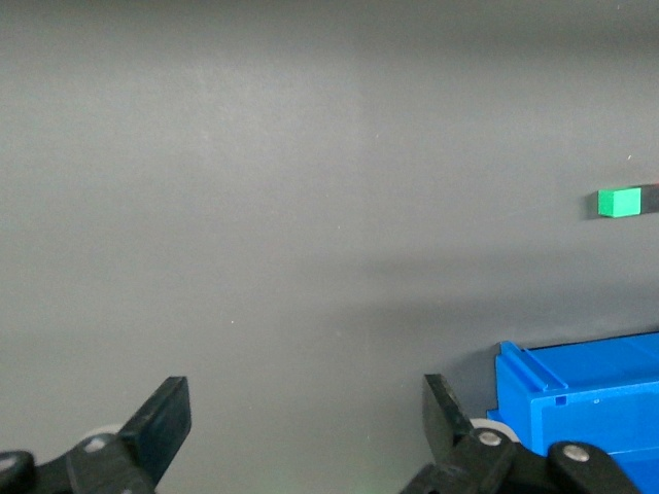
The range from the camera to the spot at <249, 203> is 0.558 m.
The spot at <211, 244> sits 0.570 m from the camera.
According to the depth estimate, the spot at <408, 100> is 0.532 m from the camera.
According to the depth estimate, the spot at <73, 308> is 0.586 m from the camera.
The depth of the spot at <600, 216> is 0.569 m.
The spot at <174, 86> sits 0.524 m from the camera.
